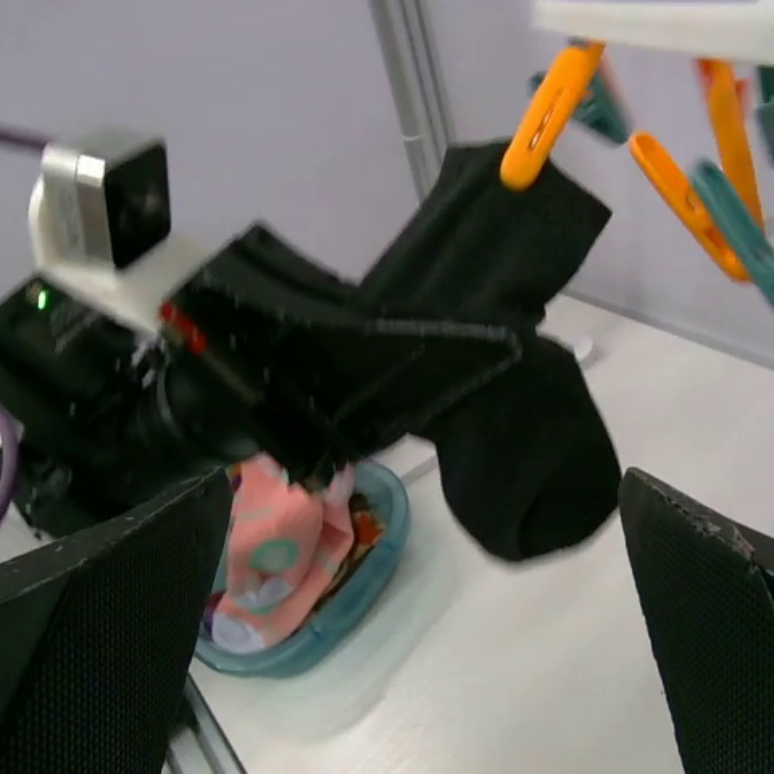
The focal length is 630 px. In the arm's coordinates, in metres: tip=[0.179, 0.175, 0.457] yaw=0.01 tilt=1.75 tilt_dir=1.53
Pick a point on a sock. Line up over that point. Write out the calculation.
Sock: at (520, 387)
Where the gripper would land: below the picture
Error right in the picture ~ 0.026 m
Error up in the picture ~ 0.088 m
Picture right, in the arm's axes = (cos(yaw), sin(yaw)) = (cos(0.01), sin(0.01)) = (1.000, 0.010)
Picture up, in the arm's axes = (-sin(yaw), cos(yaw)) = (-0.010, 1.000)
Move = error right * picture right + error up * picture up = 0.026 * (1.000, 0.010) + 0.088 * (-0.010, 1.000) = (0.025, 0.088) m
Goal = tip + move = (0.179, 0.175) + (0.025, 0.088) = (0.204, 0.263) m
Length of the move = sqrt(0.025**2 + 0.088**2) = 0.091 m
Already lined up (within 0.02 m)? 0.091 >= 0.02, so no
